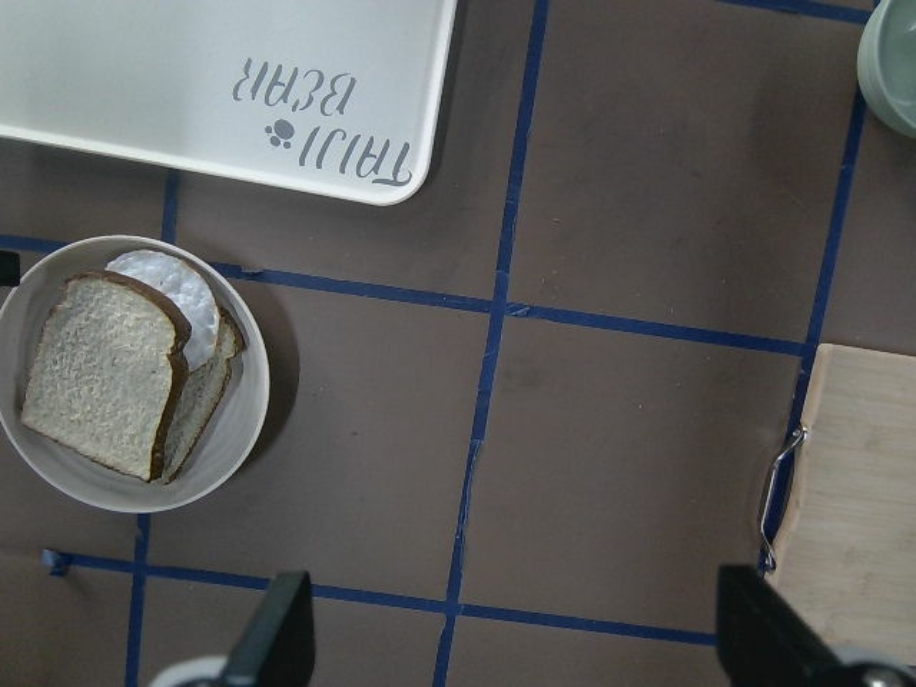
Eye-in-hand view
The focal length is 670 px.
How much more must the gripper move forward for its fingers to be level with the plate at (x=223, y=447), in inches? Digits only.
12.8
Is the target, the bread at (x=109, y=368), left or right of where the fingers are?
left
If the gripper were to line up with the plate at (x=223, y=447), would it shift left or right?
left
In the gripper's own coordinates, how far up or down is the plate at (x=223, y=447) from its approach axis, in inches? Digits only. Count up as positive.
-2.2
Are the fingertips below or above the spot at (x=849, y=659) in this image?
above
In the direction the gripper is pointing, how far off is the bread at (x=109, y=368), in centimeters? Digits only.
29.6
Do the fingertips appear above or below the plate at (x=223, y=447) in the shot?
below
